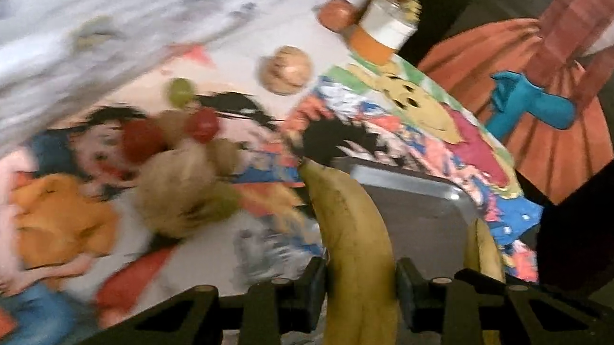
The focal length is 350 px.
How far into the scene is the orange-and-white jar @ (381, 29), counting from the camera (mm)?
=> 523 mm
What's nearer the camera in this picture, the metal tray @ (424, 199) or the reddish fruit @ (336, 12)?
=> the metal tray
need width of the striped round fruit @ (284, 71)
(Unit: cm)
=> 5.8 cm
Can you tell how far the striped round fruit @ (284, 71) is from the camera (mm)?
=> 337 mm
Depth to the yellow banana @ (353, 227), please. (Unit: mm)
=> 144 mm
